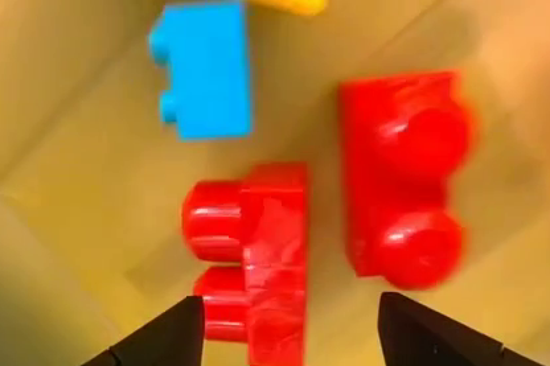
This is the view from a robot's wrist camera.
Question: How far vertically does the blue block sit from the gripper's forward line, in the gripper's own frame, in cm? Number only. Positive means down.
Answer: -5.8

Question: The blue block: still ahead of the fingertips after they advance 4.1 cm in the direction they face?
Answer: No.

Question: How should I move, left or right, to get my gripper in line with the blue block?
Answer: left

